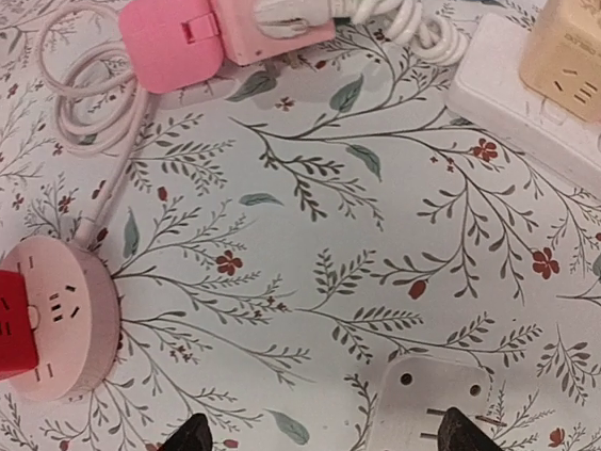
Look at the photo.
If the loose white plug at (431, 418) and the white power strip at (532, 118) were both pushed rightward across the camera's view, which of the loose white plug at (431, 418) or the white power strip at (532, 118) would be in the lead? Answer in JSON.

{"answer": "the white power strip"}

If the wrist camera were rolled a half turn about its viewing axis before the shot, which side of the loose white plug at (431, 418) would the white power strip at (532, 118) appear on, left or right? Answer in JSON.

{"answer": "left"}

